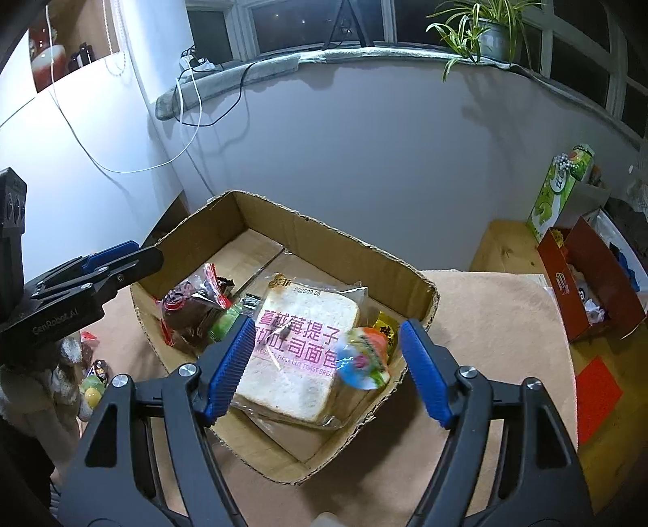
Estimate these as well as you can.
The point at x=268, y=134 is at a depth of 0.548 metres.
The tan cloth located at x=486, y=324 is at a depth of 0.197 metres.
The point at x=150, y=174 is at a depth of 0.562 metres.
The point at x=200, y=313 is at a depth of 0.207 metres.
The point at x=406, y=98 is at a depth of 0.435 metres.
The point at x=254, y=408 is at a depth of 0.153 metres.
